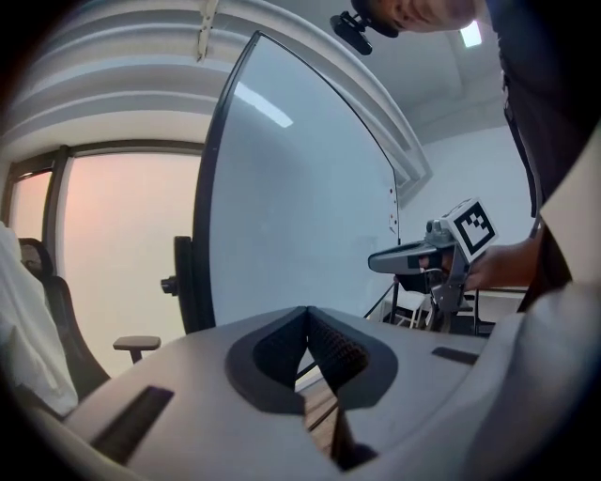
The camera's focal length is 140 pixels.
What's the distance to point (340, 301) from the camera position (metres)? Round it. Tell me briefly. Point (340, 301) appears at a camera distance of 0.37 metres.
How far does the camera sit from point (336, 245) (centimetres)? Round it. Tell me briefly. Point (336, 245) lies at roughly 35 centimetres from the camera.
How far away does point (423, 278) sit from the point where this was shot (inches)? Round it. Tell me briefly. Relative to the camera, point (423, 278) sits at a depth of 8 inches.
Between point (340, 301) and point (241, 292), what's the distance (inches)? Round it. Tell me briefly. Measured point to point, point (340, 301) and point (241, 292) are 11 inches apart.
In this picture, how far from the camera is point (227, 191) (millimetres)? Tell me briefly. The depth of point (227, 191) is 172 millimetres.
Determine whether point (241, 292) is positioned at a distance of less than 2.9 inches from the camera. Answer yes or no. no
